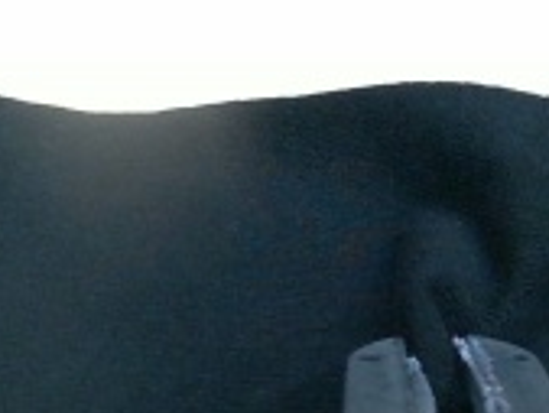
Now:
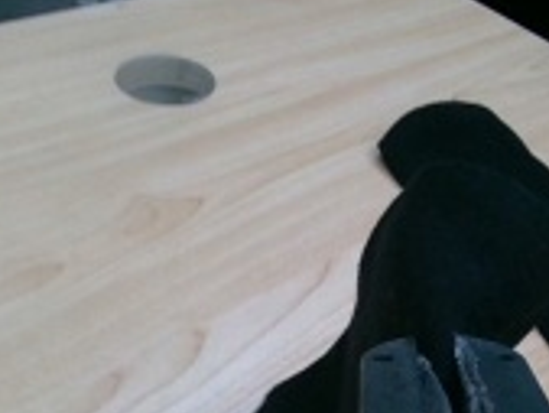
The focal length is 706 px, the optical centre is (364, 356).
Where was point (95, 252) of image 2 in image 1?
out of view
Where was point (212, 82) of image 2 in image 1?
out of view
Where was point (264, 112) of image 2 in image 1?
out of view
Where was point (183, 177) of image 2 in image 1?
out of view
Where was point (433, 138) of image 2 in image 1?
out of view
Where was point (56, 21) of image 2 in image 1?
out of view
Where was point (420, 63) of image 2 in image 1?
out of view
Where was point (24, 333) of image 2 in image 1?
out of view
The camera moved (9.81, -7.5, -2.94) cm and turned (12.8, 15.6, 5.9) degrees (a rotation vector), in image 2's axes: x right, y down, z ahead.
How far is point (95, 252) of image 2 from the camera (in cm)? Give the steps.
Same point in image 1: out of view, so can't triangulate
Depth by eye ≈ 27.0 cm
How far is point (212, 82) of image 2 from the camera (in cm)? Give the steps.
Same point in image 1: out of view, so can't triangulate
Depth by eye ≈ 36.4 cm
